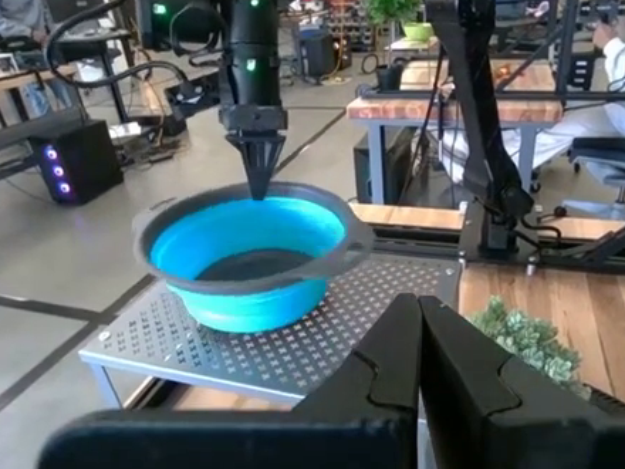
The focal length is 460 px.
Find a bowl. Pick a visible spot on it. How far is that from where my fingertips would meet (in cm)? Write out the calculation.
Where the fingertips would meet: at (416, 324), depth ≈ 11.0 cm
Bowl: at (246, 255), depth ≈ 50.4 cm
Forward = object depth − fingertip depth = 50.4 − 11.0 = 39.4 cm
Right of the fingertips ≈ -14.9 cm
Down from the fingertips ≈ -0.7 cm
Total distance = √(forward² + right² + down²) = √(39.4² + (-14.9)² + (-0.7)²) = 42.1 cm
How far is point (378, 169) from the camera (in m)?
1.89
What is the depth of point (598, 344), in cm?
57.7
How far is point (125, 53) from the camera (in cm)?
433.1
